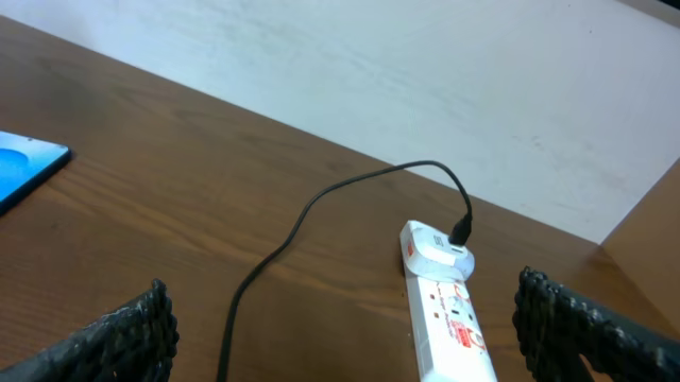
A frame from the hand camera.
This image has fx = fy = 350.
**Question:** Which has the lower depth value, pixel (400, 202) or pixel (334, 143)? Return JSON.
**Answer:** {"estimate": "pixel (400, 202)"}

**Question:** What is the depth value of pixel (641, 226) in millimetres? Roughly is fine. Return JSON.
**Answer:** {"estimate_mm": 596}

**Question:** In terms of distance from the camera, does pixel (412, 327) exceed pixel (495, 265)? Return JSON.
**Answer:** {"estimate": false}

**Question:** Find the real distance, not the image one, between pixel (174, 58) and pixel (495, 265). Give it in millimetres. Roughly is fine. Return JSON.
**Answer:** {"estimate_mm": 596}

